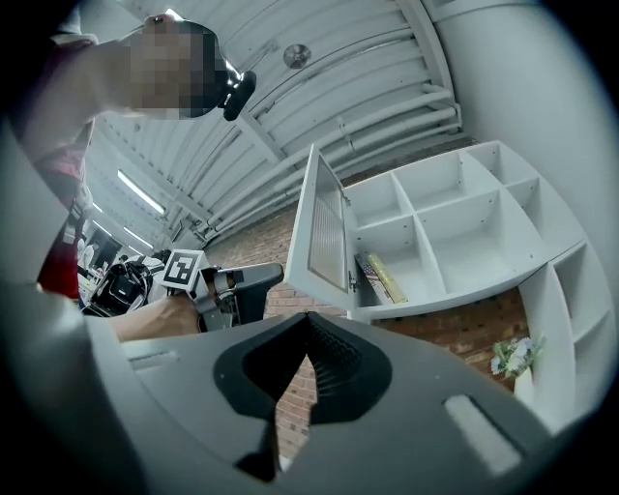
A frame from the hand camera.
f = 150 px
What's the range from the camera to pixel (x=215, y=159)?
158 centimetres or so.

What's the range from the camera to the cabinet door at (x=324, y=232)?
41 centimetres or so.

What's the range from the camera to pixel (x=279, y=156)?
144 centimetres or so.

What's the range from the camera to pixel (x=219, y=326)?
17 centimetres or so.

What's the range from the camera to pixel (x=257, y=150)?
151 centimetres or so.

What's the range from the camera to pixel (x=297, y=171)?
135 centimetres or so.

